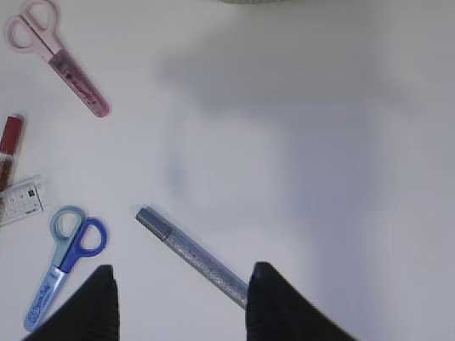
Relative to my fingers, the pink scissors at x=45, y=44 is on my left.
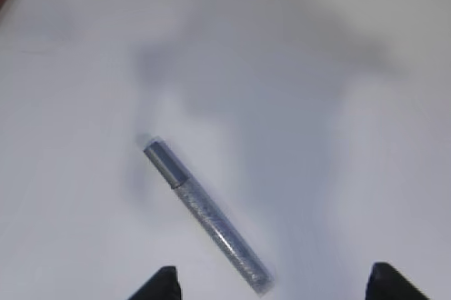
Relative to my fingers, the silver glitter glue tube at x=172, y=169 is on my left.
